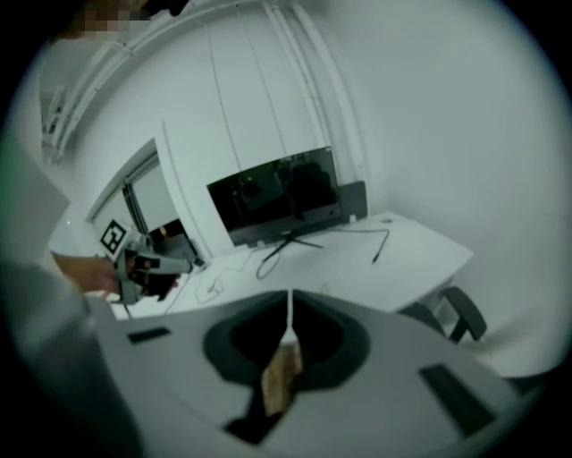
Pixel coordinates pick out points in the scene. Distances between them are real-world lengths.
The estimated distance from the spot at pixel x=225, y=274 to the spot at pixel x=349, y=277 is 0.616 m.
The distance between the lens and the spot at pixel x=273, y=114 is 0.696 m.
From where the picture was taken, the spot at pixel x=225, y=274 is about 0.678 m away.
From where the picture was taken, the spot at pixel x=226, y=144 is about 0.735 m away.
